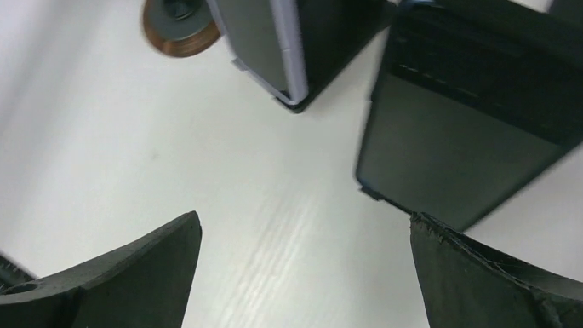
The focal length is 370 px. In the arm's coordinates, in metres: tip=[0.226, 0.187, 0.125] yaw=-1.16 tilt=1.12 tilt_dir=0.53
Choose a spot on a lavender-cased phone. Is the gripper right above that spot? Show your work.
Lavender-cased phone: pixel (255, 24)
Going straight down, the gripper lands at: (346, 237)
Offset right in the image ≈ -0.038 m
Offset up in the image ≈ 0.119 m
Image right, in the arm's axes = (cos(yaw), sin(yaw)) = (cos(-1.16), sin(-1.16)) = (0.399, -0.917)
Image up, in the arm's axes = (-sin(yaw), cos(yaw)) = (0.917, 0.399)
Move = offset right × image right + offset up × image up = -0.038 × (0.399, -0.917) + 0.119 × (0.917, 0.399) = (0.094, 0.082) m
Goal = tip + move = (0.226, 0.187) + (0.094, 0.082) = (0.320, 0.269) m
Length of the move = √(0.094² + 0.082²) = 0.125 m
Lined up (within 0.02 m)? 0.125 ≥ 0.02, so no
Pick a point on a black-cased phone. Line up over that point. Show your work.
Black-cased phone: pixel (468, 126)
Going straight down, the gripper lands at: (346, 237)
Offset right in the image ≈ 0.066 m
Offset up in the image ≈ 0.033 m
Image right, in the arm's axes = (cos(yaw), sin(yaw)) = (cos(-1.16), sin(-1.16)) = (0.399, -0.917)
Image up, in the arm's axes = (-sin(yaw), cos(yaw)) = (0.917, 0.399)
Move = offset right × image right + offset up × image up = 0.066 × (0.399, -0.917) + 0.033 × (0.917, 0.399) = (0.057, -0.047) m
Goal = tip + move = (0.226, 0.187) + (0.057, -0.047) = (0.283, 0.140) m
Length of the move = √(0.057² + (-0.047)²) = 0.074 m
Lined up already (within 0.02 m)? 0.074 ≥ 0.02, so no
